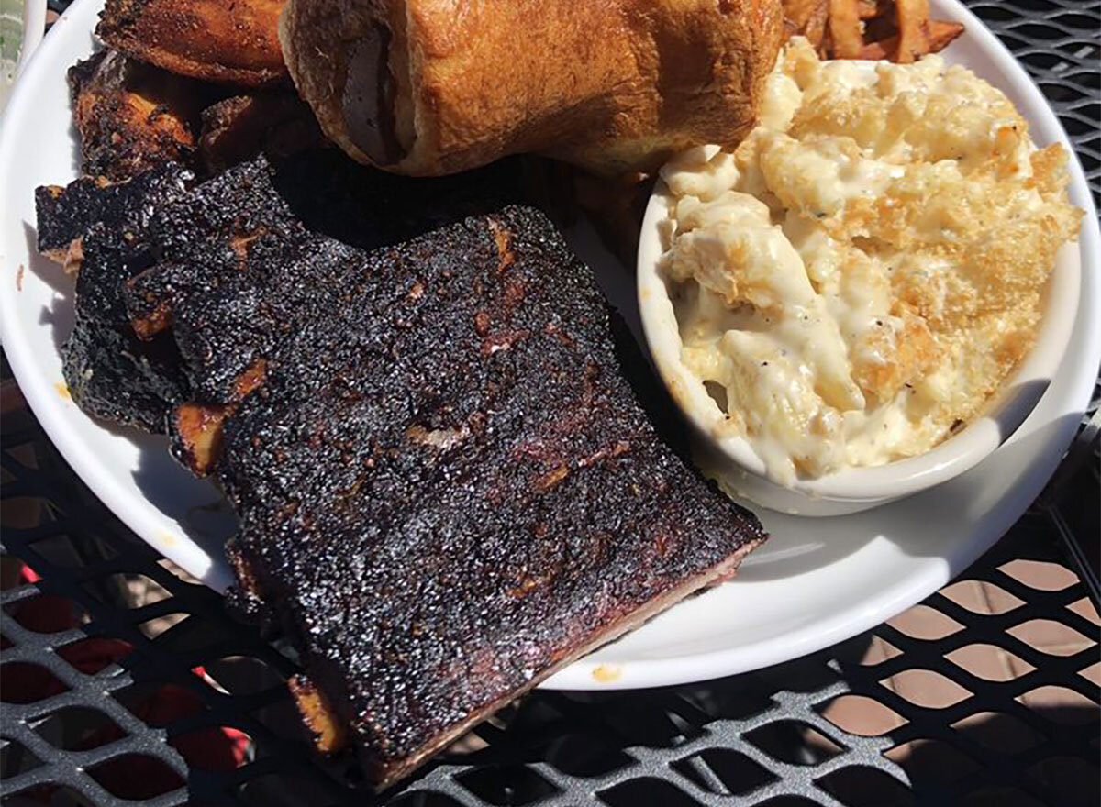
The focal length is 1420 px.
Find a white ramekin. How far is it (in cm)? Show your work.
Location: (842, 482)
Edge pixels: (667, 386), (1028, 413)
Apparent size = √((1028 - 667)² + (413 - 386)²) = 362 px
Physical size ≈ 8.8 cm
Distance from the camera = focal length × physical size / apparent size = 1420 × 8.8 / 362 = 34.5 cm
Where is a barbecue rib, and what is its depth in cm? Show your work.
Location: (403, 432)
Edge pixels: (155, 173), (601, 641)
Apparent size = √((601 - 155)² + (641 - 173)²) = 646 px
Physical size ≈ 15.0 cm
Distance from the camera = focal length × physical size / apparent size = 1420 × 15.0 / 646 = 33.0 cm
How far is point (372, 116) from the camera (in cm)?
33.6
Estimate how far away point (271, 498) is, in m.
0.316
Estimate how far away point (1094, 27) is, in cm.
49.6
